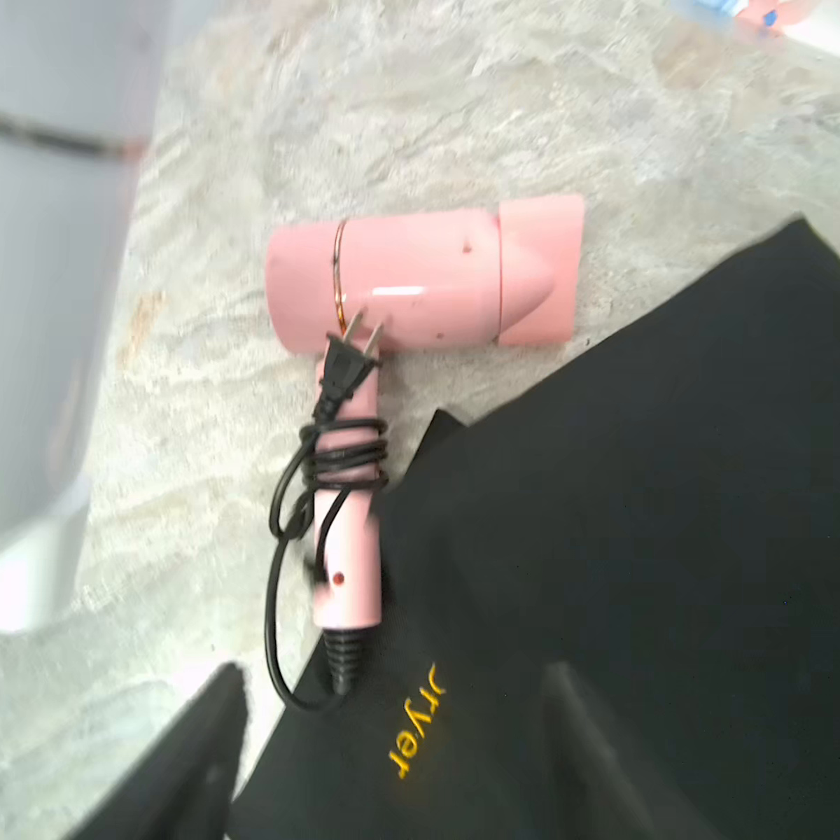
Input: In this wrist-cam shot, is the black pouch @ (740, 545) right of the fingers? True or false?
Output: true
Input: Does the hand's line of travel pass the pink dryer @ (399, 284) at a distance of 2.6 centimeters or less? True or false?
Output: false
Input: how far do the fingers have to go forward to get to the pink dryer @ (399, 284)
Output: 14.7 centimeters
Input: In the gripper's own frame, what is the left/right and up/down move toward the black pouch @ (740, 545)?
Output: right by 14.4 centimeters, down by 4.6 centimeters
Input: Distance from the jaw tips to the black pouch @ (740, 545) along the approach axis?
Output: 9.6 centimeters
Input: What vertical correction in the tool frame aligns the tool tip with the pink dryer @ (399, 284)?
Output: up by 4.6 centimeters
